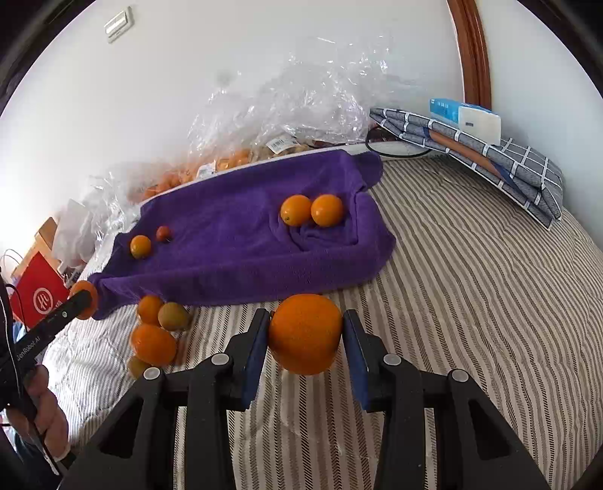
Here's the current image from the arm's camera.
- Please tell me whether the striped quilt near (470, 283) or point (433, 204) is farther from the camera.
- Point (433, 204)
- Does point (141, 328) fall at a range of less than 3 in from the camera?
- Nope
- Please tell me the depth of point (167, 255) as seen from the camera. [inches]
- 10.3 in
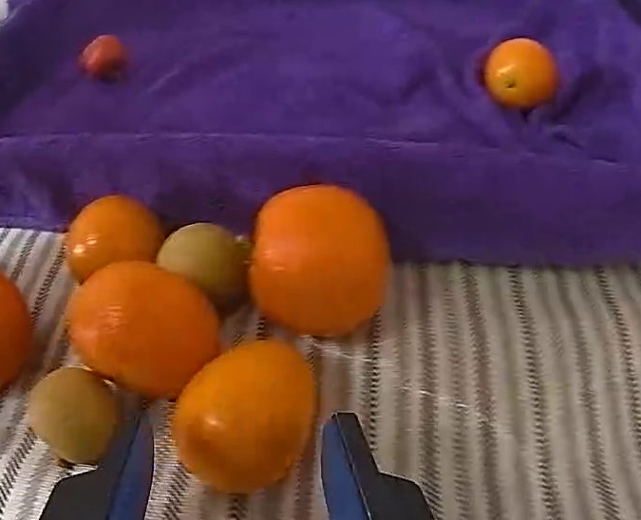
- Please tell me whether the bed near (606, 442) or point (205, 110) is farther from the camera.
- Point (205, 110)
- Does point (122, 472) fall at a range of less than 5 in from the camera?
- Yep
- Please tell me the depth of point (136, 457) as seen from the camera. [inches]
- 3.6 in
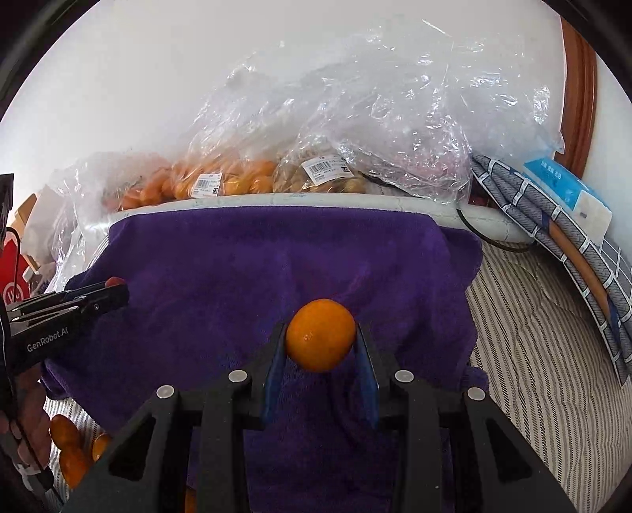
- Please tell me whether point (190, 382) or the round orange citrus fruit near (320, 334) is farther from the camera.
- Point (190, 382)
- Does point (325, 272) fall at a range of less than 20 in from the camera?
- Yep
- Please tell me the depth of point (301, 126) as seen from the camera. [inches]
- 10.9 in
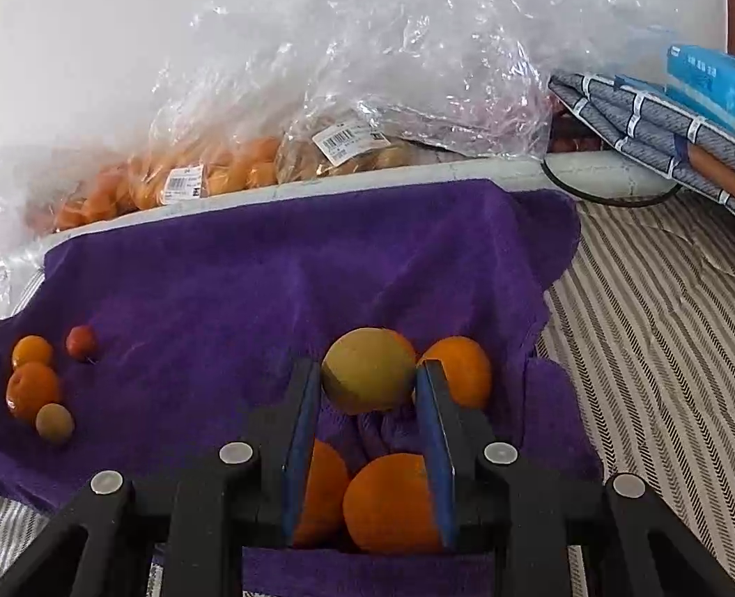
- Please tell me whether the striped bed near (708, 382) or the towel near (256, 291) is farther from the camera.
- The towel
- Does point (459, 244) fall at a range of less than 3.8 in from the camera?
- Nope
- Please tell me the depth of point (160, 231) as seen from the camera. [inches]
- 11.3 in
